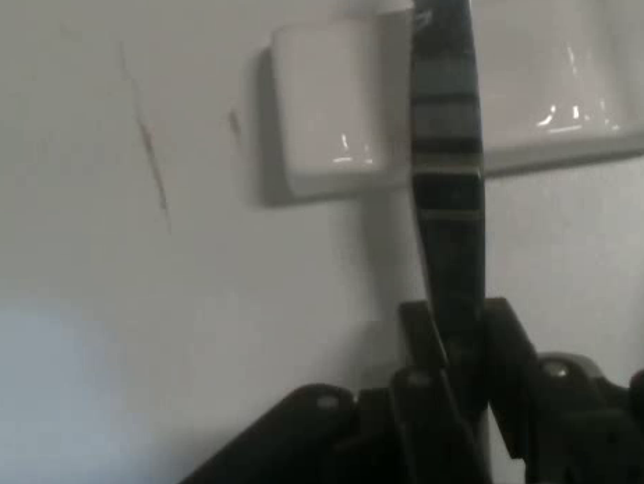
[request] Looking at this photo, is the serrated knife seen at <445, 126> or the spot at <630, 276> farther from where the picture was taken?
A. the spot at <630, 276>
B. the serrated knife seen at <445, 126>
[reply] A
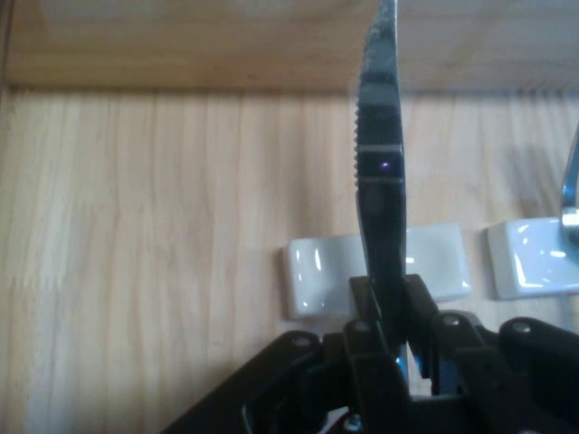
[request] Looking at this photo, is the spot at <473, 174> or the serrated knife seen at <380, 164> farther from where the picture was taken?
A. the serrated knife seen at <380, 164>
B. the spot at <473, 174>
[reply] B
